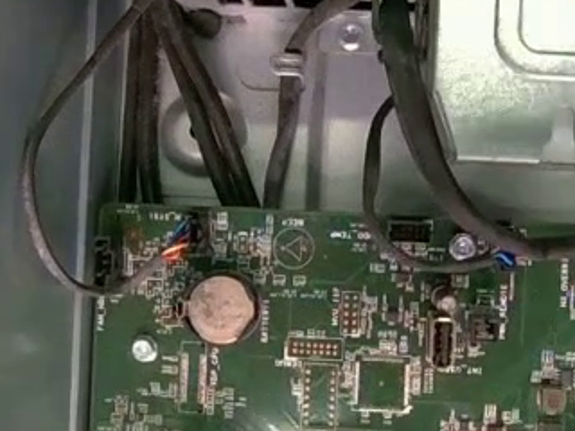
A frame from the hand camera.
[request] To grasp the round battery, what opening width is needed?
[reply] ~2.2 cm
